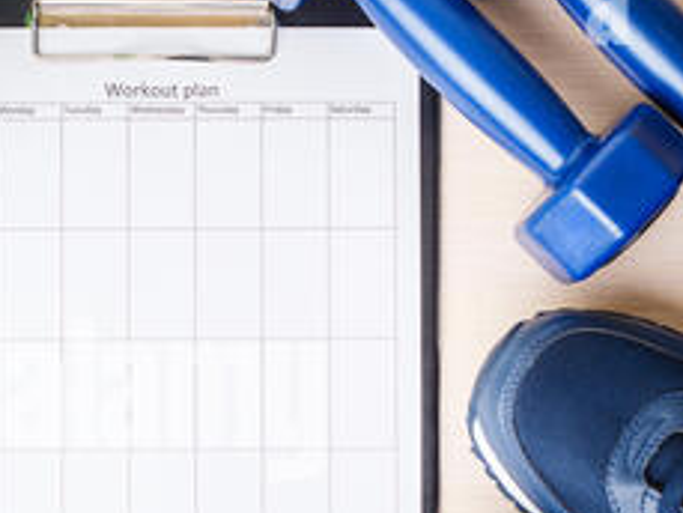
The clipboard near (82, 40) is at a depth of 0.603 meters.
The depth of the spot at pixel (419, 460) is 0.610 meters.
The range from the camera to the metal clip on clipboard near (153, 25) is 0.603 meters.
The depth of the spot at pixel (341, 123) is 0.607 meters.
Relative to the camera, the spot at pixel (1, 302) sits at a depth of 0.609 meters.
